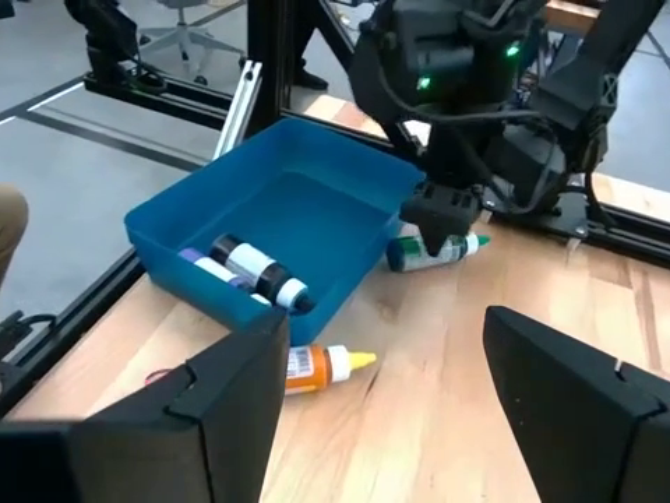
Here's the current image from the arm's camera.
How far must I translate sideways so my jaws align with the bottle at 408,257?
47 mm to the right

